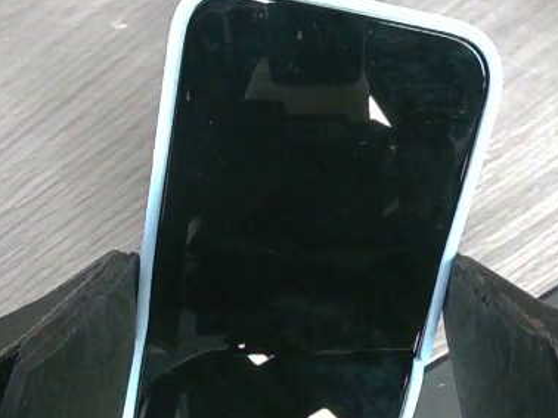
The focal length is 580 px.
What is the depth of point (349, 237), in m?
0.138
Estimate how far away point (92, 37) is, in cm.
21.2
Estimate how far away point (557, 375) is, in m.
0.087
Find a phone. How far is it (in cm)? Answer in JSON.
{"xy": [325, 121], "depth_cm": 13.1}
